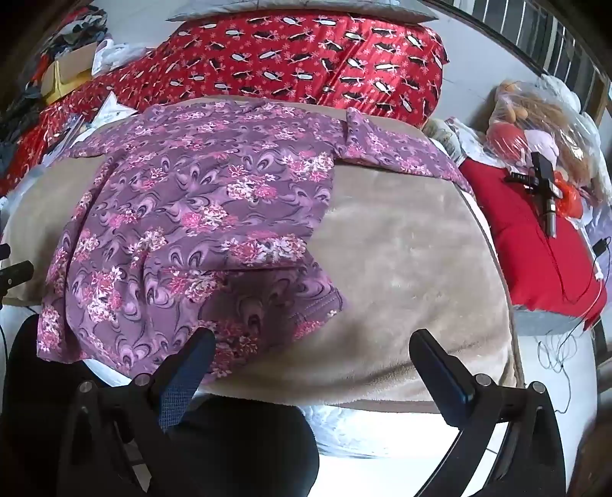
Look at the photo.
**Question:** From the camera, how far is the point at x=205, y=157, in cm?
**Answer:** 27.6 centimetres.

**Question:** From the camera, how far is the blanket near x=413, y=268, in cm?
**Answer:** 22.3 centimetres.

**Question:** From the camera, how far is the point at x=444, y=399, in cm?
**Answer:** 6.7 centimetres.

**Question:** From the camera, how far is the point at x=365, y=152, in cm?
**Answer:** 32.4 centimetres.

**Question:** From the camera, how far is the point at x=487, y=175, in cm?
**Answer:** 45.3 centimetres.

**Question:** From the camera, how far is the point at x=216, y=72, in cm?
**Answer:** 44.5 centimetres.

